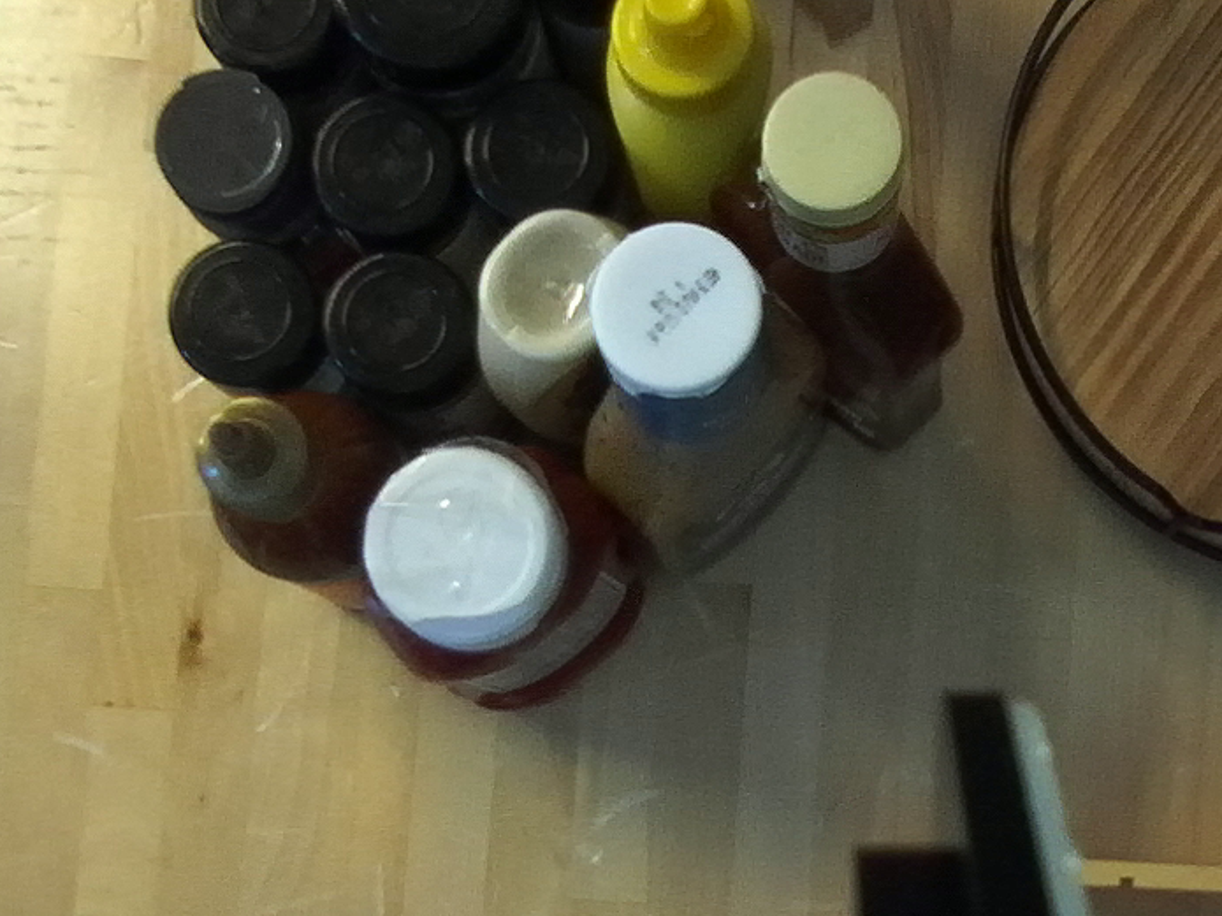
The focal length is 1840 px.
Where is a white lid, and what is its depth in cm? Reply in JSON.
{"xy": [461, 530], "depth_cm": 49.4}
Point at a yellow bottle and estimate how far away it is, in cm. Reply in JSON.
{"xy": [684, 23], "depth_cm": 49.8}
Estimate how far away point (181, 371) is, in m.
0.65
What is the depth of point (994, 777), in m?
0.15
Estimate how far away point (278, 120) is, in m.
0.54
